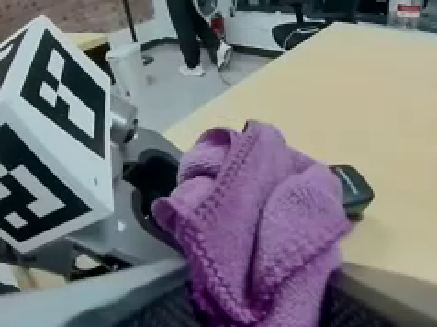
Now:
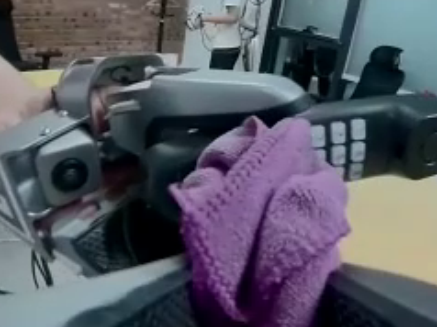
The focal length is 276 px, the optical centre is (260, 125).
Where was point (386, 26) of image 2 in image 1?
out of view
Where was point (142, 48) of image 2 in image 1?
[110, 10]
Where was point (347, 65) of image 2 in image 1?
out of view
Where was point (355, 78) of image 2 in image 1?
out of view
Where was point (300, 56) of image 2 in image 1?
out of view
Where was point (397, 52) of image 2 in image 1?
out of view
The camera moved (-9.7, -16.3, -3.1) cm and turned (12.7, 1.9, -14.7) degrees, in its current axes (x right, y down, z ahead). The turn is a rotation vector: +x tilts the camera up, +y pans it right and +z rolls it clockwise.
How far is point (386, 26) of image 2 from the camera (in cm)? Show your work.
Match in image 1: out of view, so can't triangulate
Depth by eye ≈ 217.5 cm
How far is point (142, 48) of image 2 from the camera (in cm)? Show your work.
Match in image 1: (110, 10)
Lens distortion: too large to triangulate
Depth by eye ≈ 287.7 cm
